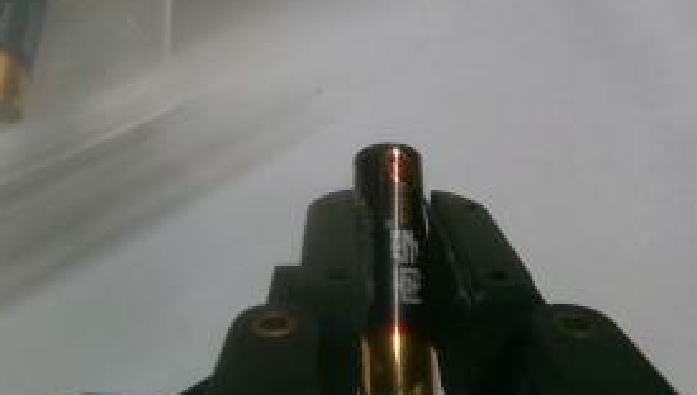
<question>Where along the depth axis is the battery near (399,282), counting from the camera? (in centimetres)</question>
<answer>Roughly 9.1 centimetres</answer>
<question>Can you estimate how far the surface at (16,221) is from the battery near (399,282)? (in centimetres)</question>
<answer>Roughly 13.0 centimetres</answer>
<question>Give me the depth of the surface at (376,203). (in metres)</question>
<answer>Roughly 0.094 metres</answer>
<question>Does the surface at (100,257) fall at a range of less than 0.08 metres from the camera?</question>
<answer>No</answer>
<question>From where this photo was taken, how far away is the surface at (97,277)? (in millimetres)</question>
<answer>Roughly 163 millimetres</answer>
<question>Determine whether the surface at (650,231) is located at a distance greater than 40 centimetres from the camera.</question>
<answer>No</answer>
